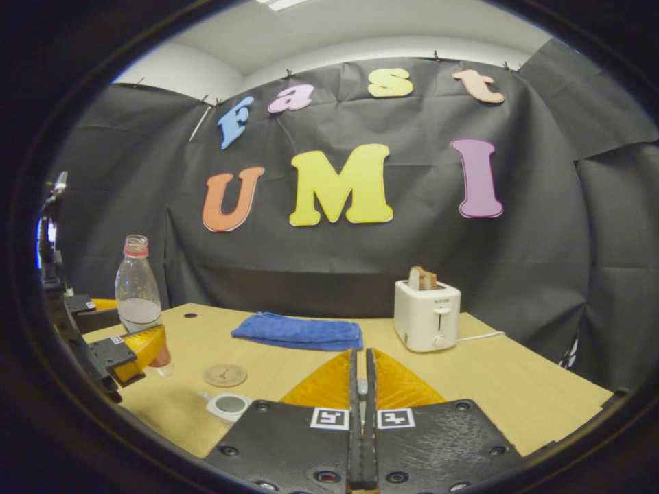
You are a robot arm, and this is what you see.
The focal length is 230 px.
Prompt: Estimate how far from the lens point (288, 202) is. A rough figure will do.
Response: 77cm

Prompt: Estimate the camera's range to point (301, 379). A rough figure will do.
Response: 35cm

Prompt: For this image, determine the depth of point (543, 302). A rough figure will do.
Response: 44cm

